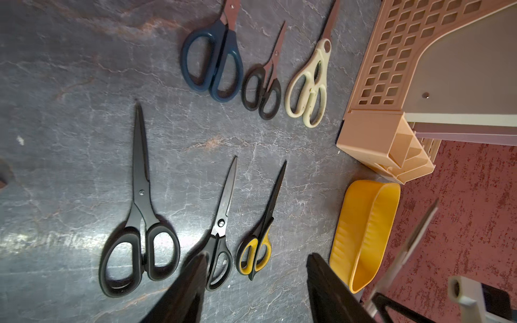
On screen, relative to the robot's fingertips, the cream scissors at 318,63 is higher.
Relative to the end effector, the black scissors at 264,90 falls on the right.
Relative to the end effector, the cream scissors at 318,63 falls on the right.
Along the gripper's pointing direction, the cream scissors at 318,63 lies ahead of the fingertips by 25.1 centimetres.
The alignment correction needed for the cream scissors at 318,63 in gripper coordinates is 9.6 centimetres to the right and 8.7 centimetres up.
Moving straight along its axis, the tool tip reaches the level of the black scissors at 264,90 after 18.3 centimetres.
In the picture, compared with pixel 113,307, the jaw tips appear higher.
